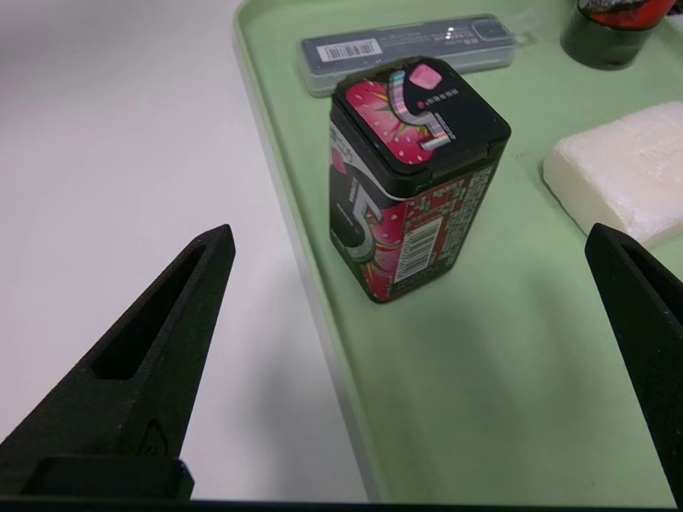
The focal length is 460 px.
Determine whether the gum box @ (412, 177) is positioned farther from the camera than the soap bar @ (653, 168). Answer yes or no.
No.
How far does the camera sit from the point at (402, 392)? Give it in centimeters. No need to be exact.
17 cm.
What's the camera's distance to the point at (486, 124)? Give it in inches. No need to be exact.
5 in.
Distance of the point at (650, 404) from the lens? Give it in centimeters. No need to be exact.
9 cm.
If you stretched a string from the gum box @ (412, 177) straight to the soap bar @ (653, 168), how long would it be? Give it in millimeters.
148 mm.
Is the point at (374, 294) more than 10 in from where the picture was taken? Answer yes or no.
No.
